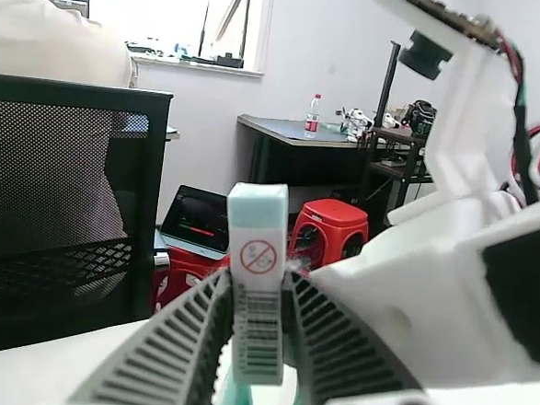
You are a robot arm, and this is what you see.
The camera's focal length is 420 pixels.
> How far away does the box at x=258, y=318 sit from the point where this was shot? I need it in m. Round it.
It's roughly 0.13 m from the lens.
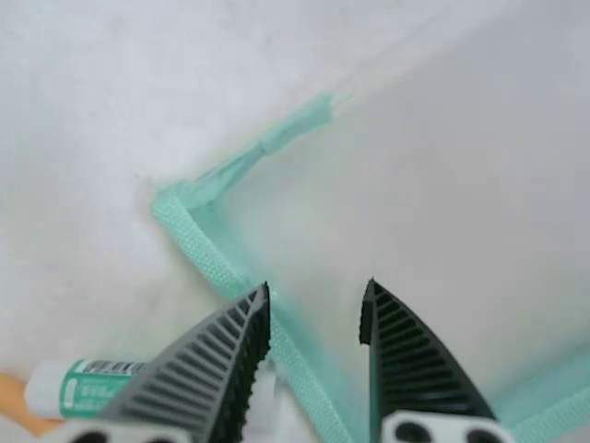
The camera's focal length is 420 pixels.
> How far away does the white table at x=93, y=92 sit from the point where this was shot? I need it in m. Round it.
It's roughly 0.14 m from the lens.
